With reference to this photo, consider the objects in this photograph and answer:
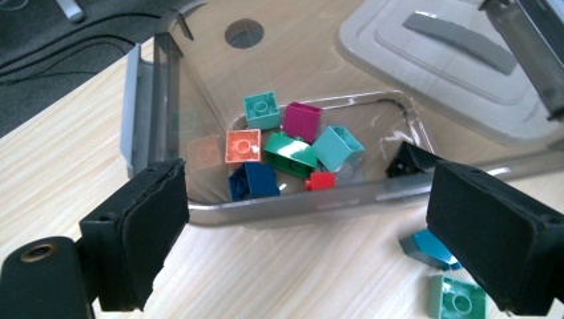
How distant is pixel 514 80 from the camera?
29.3 cm

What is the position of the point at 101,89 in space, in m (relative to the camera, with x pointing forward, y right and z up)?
(0.337, -0.210, 0.082)

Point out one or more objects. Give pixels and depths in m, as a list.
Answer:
- orange brick (242,145): 0.268 m
- small red brick (321,181): 0.236 m
- dark blue brick (254,181): 0.243 m
- green brick (290,150): 0.252 m
- light teal brick (338,148): 0.245 m
- magenta brick (302,121): 0.263 m

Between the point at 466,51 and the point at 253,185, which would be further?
the point at 466,51

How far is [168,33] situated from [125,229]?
163mm

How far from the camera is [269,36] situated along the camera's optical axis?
0.353m

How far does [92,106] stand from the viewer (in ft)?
1.073

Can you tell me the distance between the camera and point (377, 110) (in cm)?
30.0

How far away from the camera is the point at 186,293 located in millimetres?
241

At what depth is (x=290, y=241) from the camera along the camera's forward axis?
0.253 m

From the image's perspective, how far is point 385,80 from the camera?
0.312 m

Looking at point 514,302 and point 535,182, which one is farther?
point 535,182

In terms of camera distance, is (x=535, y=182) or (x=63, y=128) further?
(x=63, y=128)

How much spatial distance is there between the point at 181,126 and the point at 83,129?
20.7cm

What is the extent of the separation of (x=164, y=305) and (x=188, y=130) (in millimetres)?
152

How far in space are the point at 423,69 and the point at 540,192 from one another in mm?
158

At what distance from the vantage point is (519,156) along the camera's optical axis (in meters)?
0.138

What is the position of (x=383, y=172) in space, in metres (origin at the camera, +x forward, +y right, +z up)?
(0.273, 0.098, -0.012)
